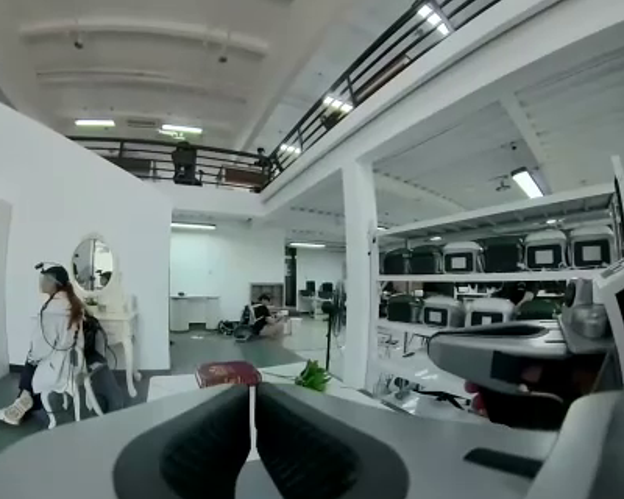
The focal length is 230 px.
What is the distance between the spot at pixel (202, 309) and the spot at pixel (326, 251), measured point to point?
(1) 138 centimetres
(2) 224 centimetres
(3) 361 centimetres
(3)
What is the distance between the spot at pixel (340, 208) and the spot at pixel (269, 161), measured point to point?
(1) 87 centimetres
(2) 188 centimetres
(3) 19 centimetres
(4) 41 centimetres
(2)
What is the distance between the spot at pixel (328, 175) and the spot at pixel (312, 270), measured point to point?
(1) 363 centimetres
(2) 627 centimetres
(1)
